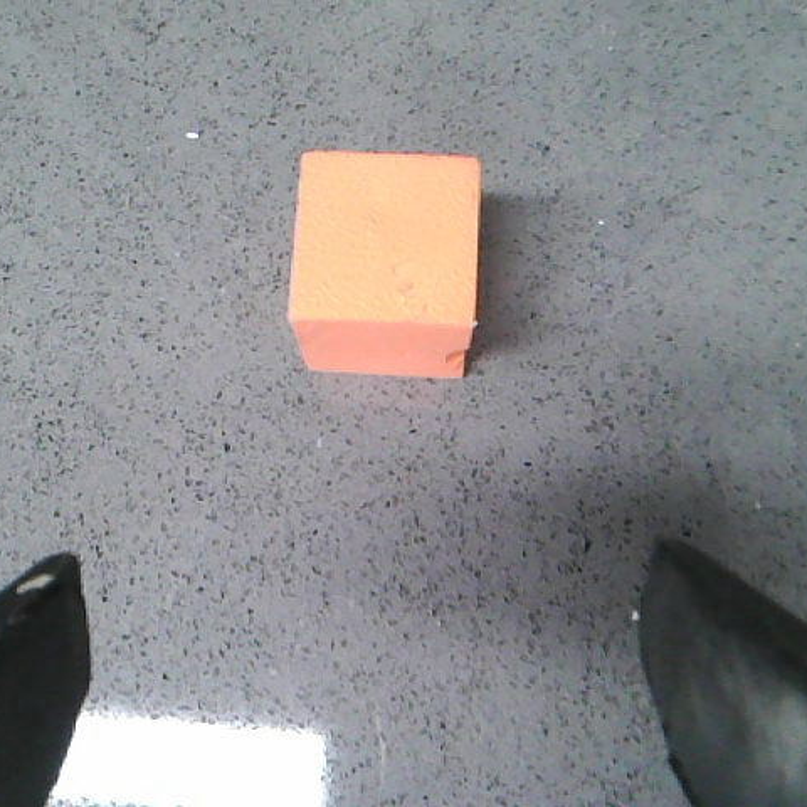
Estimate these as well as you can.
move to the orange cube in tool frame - Right: 4 mm, up: 25 mm, forward: 174 mm.
